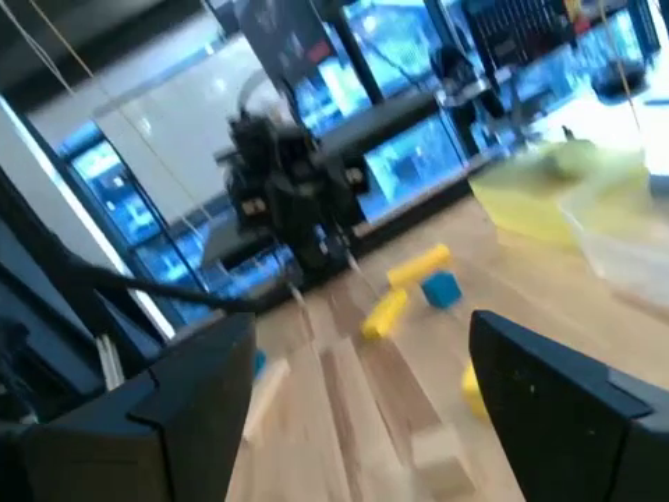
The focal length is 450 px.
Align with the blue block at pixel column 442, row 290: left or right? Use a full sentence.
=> In the photo, the blue block at pixel column 442, row 290 is found to the right of the gripper.
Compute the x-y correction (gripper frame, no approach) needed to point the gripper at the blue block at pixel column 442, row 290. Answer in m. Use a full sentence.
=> The alignment correction needed for the blue block at pixel column 442, row 290 in the tool frame is 0.118 metres right and 0.160 metres down.
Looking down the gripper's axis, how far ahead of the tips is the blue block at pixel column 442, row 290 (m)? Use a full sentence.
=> Along the tool axis, the blue block at pixel column 442, row 290 sits beyond the tool tip by 0.359 metres.
